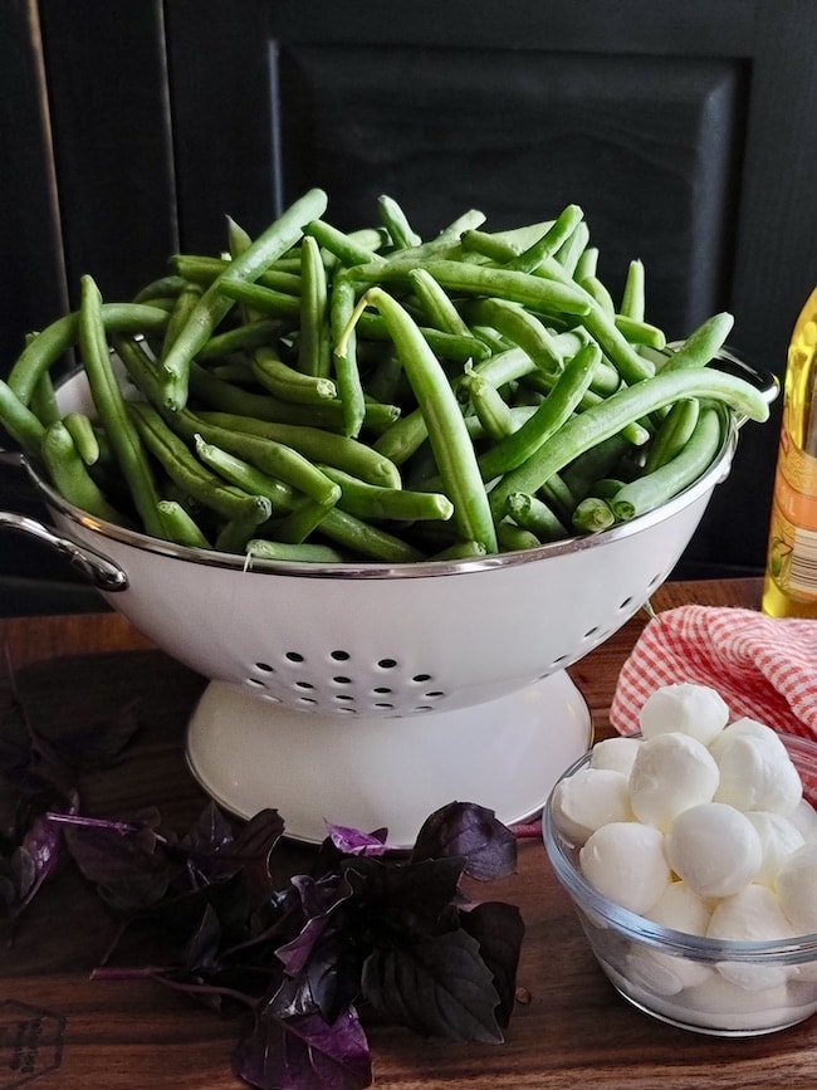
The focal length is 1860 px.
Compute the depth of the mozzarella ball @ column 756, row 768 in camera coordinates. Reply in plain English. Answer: Somewhere near 60.7 centimeters.
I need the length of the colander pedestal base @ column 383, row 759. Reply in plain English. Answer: I'd put the colander pedestal base @ column 383, row 759 at 14.7 centimeters.
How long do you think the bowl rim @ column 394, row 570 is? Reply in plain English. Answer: Estimated 22.6 centimeters.
